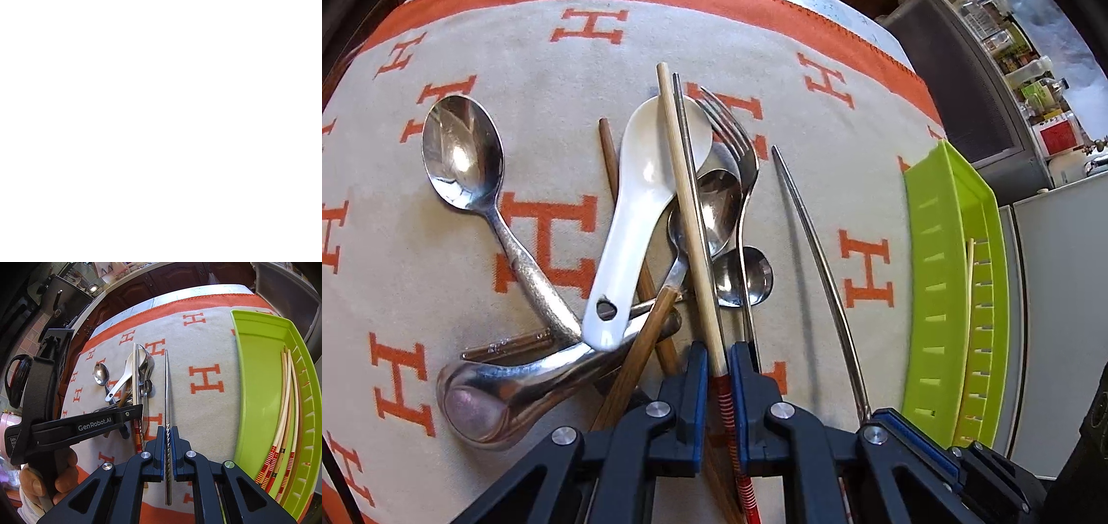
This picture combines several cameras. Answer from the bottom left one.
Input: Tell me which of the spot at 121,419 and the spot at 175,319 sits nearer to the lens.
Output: The spot at 121,419
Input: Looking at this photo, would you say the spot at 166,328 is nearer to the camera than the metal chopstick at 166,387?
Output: No
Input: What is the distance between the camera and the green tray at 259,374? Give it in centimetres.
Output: Approx. 13.3 centimetres
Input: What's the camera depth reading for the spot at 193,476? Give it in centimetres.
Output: Approx. 6.6 centimetres
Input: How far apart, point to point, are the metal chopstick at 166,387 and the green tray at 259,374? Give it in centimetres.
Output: Approx. 13.5 centimetres
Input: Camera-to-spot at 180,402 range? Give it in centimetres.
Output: Approx. 16.9 centimetres
